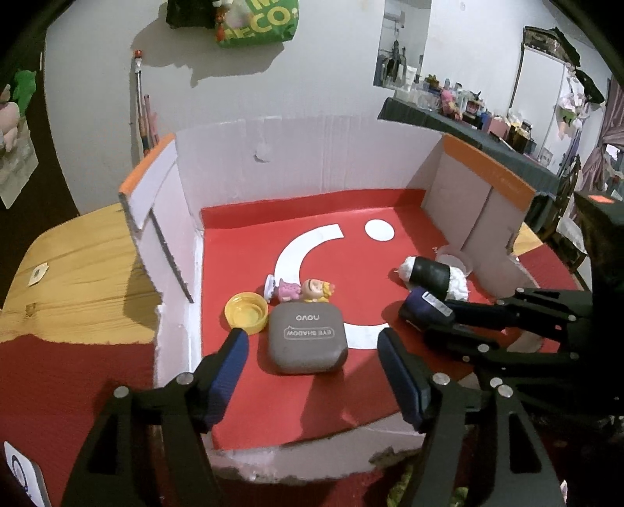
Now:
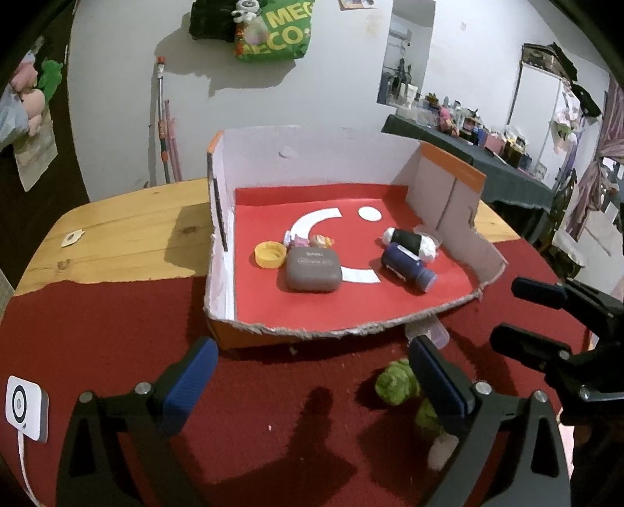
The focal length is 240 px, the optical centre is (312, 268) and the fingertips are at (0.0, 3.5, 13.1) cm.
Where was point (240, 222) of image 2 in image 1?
[211, 253]
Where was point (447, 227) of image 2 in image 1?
[477, 249]
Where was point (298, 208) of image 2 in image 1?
[287, 228]
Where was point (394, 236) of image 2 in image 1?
[415, 271]
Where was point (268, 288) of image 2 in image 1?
[247, 367]
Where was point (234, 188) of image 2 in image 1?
[200, 208]
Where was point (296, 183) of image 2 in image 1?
[281, 194]
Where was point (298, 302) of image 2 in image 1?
[287, 392]
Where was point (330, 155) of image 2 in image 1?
[325, 154]
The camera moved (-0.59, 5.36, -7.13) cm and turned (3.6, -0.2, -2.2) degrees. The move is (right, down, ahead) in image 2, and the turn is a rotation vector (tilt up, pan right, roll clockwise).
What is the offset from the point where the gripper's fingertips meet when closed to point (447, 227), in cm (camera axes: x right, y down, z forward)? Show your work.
In image 1: (477, 249)
Lens distortion: too large to triangulate
Depth ≈ 27.8 cm
Right of the camera ≈ 17.9 cm
Down from the camera ≈ -5.4 cm
From the fingertips = (right, down, depth) - fingertips = (17.9, -5.4, 27.8) - (0.0, 3.5, 13.1) = (17.9, -8.9, 14.7) cm
Between the fingers? no
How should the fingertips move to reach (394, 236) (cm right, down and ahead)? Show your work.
In image 1: (415, 271)
Lens distortion: small
Corrected for the turn = (415, 271) rotated by (-3.6, 0.2, 2.2) degrees = (416, 290)
Disparity in y = 290 - 236 = 54 px
Pixels from centre = 290 - 268 = 22 px
Depth = (focal length · move down - pixels from centre · move ahead) / disparity = (240 · 5.36 - 22 · (-7.13)) / 54 = (1286.4 - (-156.86)) / 54 = 1443.26 / 54 = 26.7 cm
Right of the camera ≈ 9.5 cm
Down from the camera ≈ -3.7 cm
From the fingertips = (right, down, depth) - fingertips = (9.5, -3.7, 26.7) - (0.0, 3.5, 13.1) = (9.5, -7.2, 13.6) cm
Between the fingers? no
